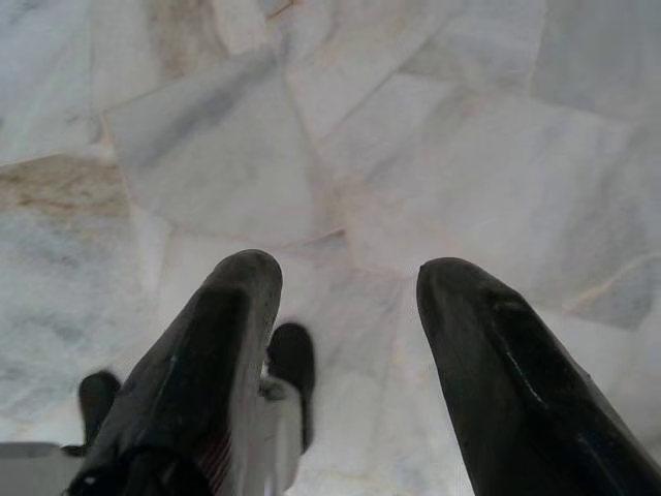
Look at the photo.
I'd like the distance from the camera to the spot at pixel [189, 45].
28.4 inches, roughly.
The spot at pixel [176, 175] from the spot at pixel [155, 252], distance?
Straight line: 5.3 inches.
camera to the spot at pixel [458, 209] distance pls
Somewhere near 26.3 inches.
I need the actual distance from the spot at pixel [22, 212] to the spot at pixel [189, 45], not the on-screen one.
roughly 15.9 inches
